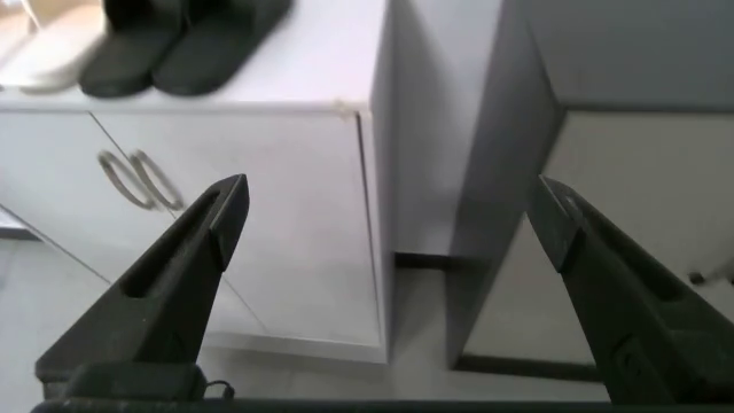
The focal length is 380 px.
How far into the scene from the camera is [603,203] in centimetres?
37.2

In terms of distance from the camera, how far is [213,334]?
88.4 centimetres

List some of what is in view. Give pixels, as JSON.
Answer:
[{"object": "black slippers", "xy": [184, 39]}]

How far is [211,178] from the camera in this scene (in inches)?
15.90

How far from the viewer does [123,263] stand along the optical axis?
597 mm
